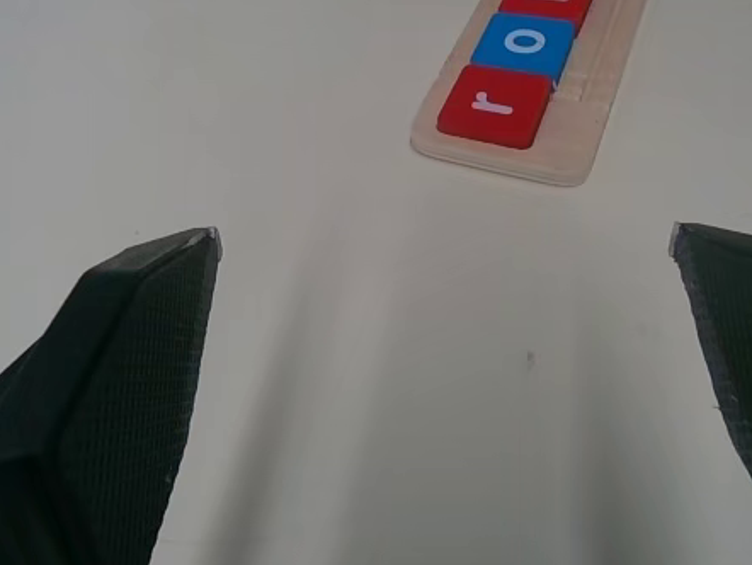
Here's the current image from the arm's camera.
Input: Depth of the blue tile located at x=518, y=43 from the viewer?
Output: 227 millimetres
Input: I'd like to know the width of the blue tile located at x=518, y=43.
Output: 30 millimetres
